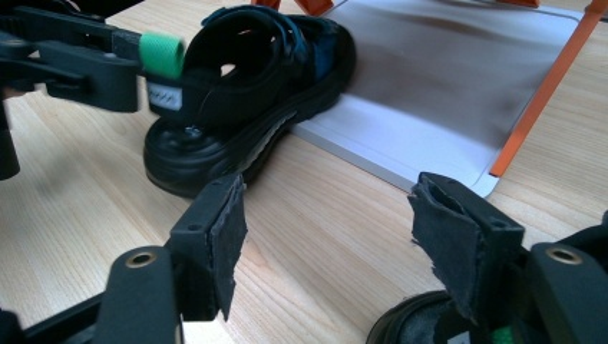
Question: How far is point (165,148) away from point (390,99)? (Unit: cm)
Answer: 16.9 centimeters

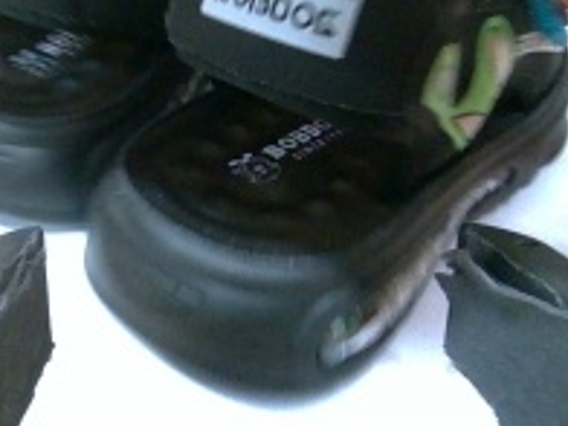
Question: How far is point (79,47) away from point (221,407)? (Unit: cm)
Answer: 10.1 centimeters

